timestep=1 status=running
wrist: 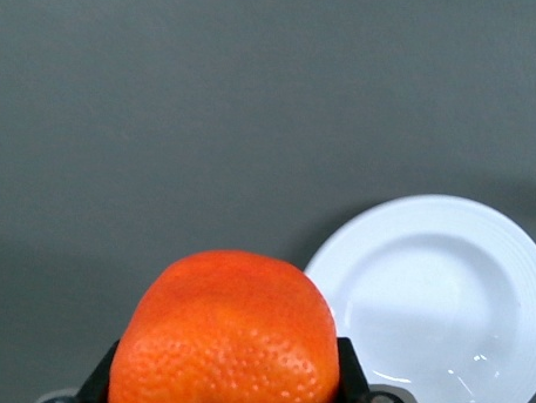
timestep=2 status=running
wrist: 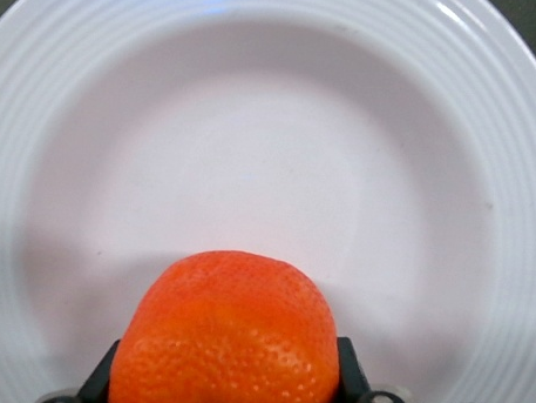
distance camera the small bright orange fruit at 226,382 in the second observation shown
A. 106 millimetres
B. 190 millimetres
A.
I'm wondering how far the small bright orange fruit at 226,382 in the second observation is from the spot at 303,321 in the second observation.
25 millimetres
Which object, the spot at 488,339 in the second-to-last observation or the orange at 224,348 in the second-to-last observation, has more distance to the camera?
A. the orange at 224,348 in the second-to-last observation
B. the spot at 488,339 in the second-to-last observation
B.
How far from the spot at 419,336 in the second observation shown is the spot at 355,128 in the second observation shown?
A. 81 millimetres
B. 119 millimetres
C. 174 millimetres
A.
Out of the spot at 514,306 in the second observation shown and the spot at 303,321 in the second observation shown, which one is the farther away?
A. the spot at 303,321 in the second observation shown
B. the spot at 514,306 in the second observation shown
B.
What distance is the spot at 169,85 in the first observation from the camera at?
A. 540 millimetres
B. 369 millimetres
B.
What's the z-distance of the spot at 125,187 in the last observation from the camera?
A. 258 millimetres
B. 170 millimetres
B.
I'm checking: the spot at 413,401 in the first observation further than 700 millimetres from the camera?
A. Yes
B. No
B.
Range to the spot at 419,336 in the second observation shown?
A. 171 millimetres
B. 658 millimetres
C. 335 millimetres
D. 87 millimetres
A.
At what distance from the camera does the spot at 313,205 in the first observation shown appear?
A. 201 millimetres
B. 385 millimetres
B.
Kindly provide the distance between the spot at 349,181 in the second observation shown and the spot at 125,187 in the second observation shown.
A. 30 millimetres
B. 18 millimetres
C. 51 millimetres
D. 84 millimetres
D.
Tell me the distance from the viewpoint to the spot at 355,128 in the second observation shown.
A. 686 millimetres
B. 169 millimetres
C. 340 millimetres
B.
